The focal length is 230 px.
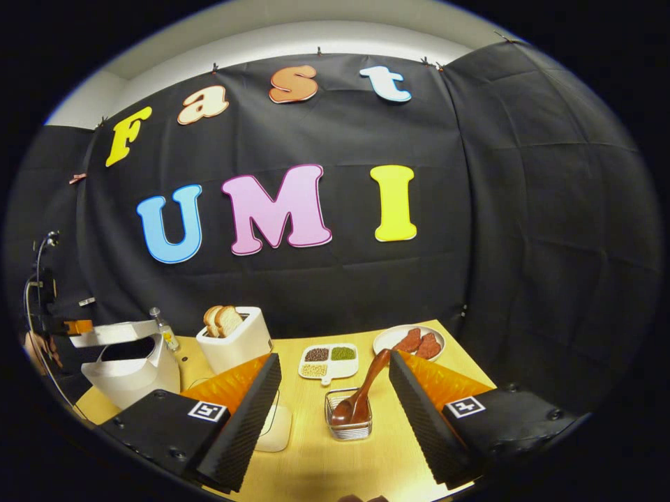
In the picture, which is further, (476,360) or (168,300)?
(476,360)

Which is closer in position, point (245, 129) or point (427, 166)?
point (245, 129)

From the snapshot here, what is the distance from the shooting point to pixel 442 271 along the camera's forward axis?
2.788 ft

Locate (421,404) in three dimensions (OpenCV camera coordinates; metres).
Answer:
(0.038, 0.076, 0.071)

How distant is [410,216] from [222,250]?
68.7 centimetres

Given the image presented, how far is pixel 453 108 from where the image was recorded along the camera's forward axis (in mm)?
741

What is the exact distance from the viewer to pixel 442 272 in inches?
33.43

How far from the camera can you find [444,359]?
464 millimetres

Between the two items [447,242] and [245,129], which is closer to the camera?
[245,129]

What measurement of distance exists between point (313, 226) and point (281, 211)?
0.391 feet

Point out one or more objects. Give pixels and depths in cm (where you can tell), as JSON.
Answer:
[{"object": "wooden table", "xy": [317, 467]}, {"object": "rice cooker", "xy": [128, 380]}, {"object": "wooden spoon", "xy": [366, 383], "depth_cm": 30.8}, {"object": "small bottle", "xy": [164, 330], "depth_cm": 54.7}, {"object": "white toaster", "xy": [237, 341], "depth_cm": 45.1}, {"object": "wire chopstick holder", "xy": [349, 429]}]

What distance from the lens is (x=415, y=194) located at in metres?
0.78

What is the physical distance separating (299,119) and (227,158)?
0.981ft

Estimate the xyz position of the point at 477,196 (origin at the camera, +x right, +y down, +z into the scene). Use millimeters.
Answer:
(599, -267, 786)

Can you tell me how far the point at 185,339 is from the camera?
0.66m

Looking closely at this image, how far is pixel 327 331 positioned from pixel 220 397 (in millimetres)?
793

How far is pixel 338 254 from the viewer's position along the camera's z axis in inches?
30.41

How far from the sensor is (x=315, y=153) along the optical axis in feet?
2.31
